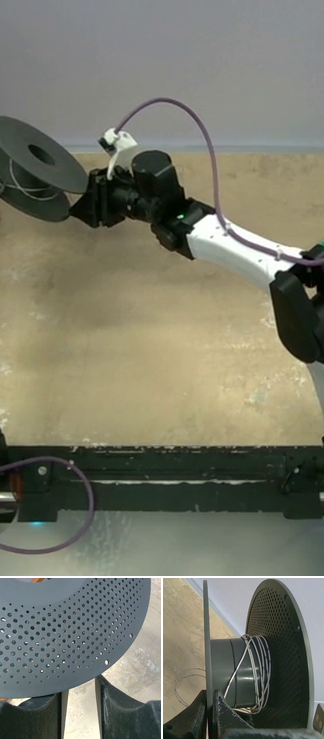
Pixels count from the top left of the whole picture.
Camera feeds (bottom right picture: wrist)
The spot at (x=308, y=614) appears at a camera distance of 52.9 centimeters.
The depth of the spot at (x=165, y=620) is 40.6 centimeters.
The camera is separated from the spot at (x=231, y=701) by 16.7 centimeters.
The real-world distance between the spot at (x=291, y=656) and the spot at (x=308, y=614) is approximately 42.7 centimeters.
In this image, the depth of the spot at (x=167, y=696) is roughly 39.1 centimeters.
Of the two, the spot at (x=266, y=632) and the spot at (x=166, y=617), the farther is the spot at (x=166, y=617).
The distance of the spot at (x=231, y=701) from the spot at (x=165, y=620) is about 32.7 centimeters.
From where the picture was taken, the spot at (x=291, y=656) is about 14.7 centimeters away.
